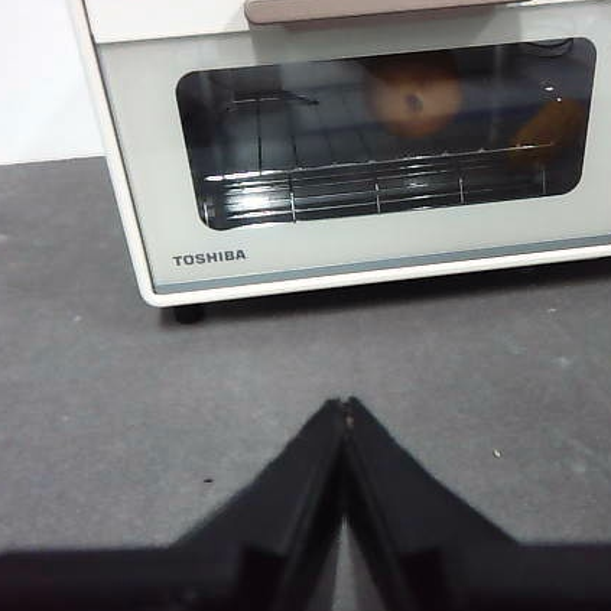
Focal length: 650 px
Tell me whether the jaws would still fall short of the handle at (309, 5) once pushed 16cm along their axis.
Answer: yes
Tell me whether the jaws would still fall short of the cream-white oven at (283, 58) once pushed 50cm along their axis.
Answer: no
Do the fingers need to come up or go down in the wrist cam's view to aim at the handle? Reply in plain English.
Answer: The gripper, to aim squarely at the handle, must move in the image up.
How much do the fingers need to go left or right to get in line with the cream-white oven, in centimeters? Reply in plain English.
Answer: The left/right displacement of the cream-white oven relative to the tool tip is 3.0cm to the left.
